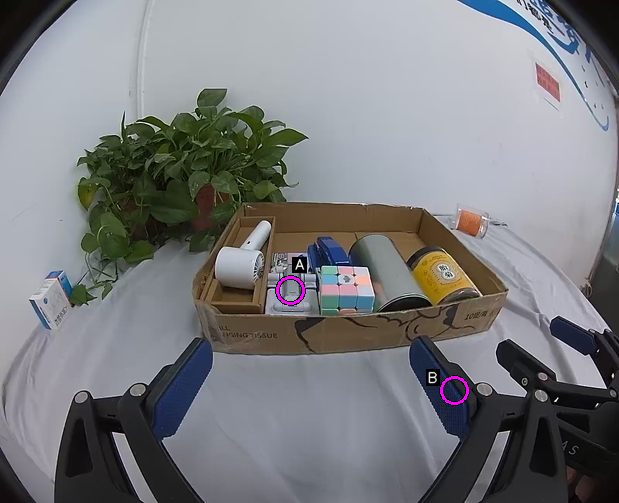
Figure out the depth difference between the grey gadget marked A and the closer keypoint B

0.211 m.

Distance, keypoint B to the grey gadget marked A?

0.224 m.

